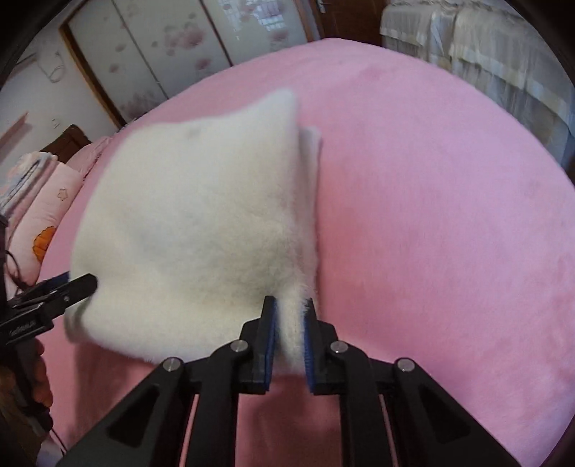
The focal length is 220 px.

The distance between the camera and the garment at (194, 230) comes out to five inches.
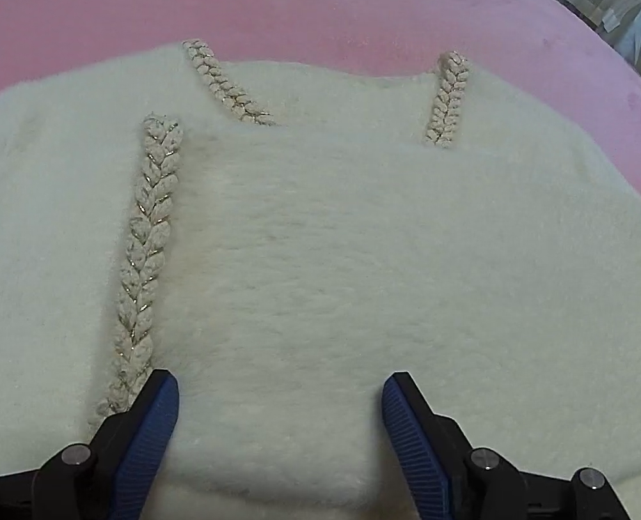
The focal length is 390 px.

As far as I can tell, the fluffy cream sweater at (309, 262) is five inches from the camera.
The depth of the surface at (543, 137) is nine inches.
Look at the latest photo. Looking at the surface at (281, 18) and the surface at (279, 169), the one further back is the surface at (281, 18).
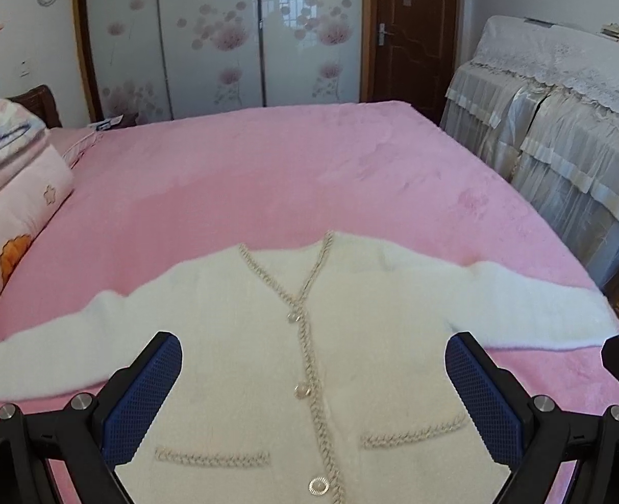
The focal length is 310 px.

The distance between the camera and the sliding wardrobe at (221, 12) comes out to sixty-three inches.
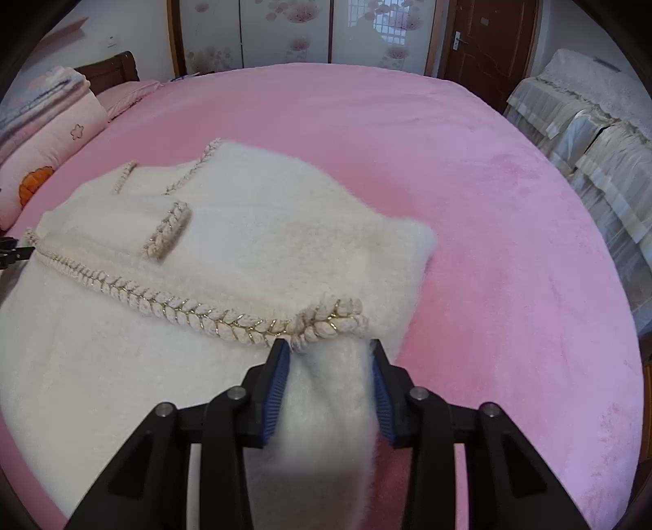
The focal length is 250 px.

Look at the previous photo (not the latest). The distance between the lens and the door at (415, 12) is eighty-four inches.
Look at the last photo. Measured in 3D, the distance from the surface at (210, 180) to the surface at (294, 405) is nine inches.
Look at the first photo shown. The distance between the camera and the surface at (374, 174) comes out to seven inches.
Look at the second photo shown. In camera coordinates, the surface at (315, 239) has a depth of six inches.
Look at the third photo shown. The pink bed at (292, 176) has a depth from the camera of thirty-five inches.
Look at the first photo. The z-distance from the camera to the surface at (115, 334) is four inches.
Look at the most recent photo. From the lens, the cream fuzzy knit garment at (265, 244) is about seven inches away.
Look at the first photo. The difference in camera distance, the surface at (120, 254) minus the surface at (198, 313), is one inch.
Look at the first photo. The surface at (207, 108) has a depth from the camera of nineteen inches.
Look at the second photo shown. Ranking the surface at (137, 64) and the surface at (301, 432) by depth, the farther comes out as the surface at (137, 64).
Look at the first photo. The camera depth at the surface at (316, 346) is three inches.
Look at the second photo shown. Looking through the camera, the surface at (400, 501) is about four inches away.
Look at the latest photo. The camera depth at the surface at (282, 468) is three inches.
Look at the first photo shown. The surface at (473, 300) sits four inches from the camera.
